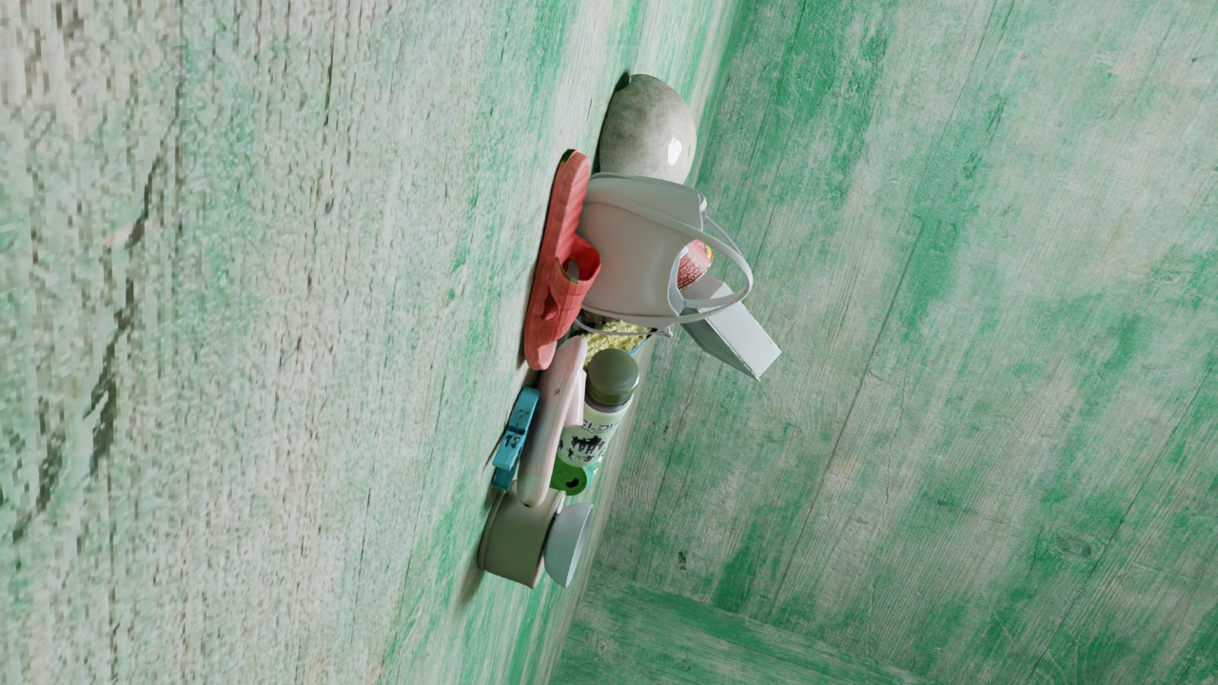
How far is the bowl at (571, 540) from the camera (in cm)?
108.1
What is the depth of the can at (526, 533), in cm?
111.1
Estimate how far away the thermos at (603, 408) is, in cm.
117.0
